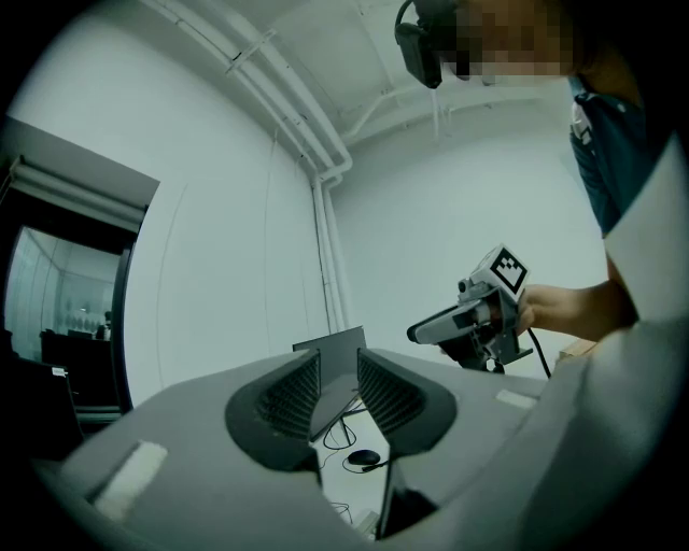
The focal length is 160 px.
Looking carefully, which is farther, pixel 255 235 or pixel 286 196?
pixel 286 196

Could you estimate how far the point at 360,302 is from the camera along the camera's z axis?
1367 millimetres

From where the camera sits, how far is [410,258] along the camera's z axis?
51.17 inches

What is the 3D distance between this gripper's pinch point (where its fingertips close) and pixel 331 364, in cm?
61.2

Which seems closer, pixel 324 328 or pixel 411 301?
pixel 324 328

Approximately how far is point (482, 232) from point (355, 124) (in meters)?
1.573

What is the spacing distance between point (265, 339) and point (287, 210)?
84.7cm

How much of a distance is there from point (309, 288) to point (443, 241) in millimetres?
1144

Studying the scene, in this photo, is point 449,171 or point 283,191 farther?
point 449,171

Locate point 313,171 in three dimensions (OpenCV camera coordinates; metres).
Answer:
(-0.297, -1.048, 1.460)

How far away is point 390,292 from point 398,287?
7.9cm

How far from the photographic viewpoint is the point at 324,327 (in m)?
1.081

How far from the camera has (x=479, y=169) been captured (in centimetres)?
119.3

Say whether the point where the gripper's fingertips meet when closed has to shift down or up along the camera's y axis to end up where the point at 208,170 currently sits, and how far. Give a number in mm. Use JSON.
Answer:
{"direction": "up", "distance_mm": 534}

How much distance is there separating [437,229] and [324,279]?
3.446 feet

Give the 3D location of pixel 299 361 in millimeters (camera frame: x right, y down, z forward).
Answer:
(-26, 52, 90)

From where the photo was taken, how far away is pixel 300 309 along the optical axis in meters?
0.918

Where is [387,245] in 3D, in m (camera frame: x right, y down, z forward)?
(0.385, -0.259, 1.388)

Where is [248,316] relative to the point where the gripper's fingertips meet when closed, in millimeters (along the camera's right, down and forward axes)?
(-401, 119, 493)

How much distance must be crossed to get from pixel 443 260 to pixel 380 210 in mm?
737

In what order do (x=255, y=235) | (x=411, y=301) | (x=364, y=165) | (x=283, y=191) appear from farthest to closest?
1. (x=364, y=165)
2. (x=411, y=301)
3. (x=283, y=191)
4. (x=255, y=235)

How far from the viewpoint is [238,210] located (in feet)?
2.227

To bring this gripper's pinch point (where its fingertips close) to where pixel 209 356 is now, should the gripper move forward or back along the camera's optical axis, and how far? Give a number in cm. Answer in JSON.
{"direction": "forward", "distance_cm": 29.6}

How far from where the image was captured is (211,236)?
0.529 meters

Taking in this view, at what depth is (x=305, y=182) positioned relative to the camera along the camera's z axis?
1.401 meters

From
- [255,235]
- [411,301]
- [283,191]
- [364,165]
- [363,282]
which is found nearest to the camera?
[255,235]

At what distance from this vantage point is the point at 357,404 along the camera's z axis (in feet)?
2.705
